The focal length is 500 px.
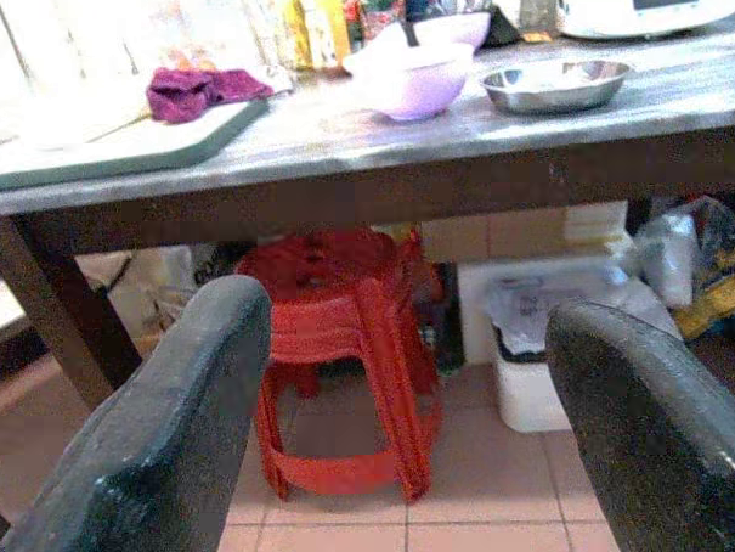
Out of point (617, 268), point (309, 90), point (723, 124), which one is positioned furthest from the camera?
point (617, 268)

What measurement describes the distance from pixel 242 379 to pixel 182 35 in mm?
1186

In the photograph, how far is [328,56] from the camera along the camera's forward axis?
925 millimetres

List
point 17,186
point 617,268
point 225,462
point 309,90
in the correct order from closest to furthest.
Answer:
point 225,462 → point 17,186 → point 309,90 → point 617,268

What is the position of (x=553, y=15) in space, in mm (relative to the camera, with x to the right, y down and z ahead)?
(377, -529, 987)

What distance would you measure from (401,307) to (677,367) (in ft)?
2.561

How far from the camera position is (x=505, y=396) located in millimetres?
1011

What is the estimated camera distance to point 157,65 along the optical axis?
3.642ft

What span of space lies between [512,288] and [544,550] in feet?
1.615

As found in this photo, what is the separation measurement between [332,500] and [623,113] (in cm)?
86.8

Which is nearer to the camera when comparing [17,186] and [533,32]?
[17,186]

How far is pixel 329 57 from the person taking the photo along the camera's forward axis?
92.5 centimetres

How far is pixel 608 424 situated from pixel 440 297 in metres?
1.115

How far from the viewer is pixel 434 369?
1103mm

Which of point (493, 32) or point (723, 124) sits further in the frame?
point (493, 32)

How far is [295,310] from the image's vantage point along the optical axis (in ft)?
2.518

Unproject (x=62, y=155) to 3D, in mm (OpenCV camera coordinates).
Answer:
(-378, -150, 616)

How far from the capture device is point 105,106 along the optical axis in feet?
2.222

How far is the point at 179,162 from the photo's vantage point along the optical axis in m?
0.553

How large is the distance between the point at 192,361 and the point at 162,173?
53.9 cm

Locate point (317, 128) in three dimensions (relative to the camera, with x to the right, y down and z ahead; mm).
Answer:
(-63, -186, 621)

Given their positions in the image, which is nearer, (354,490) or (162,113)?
(162,113)

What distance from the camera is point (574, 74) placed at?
0.570m
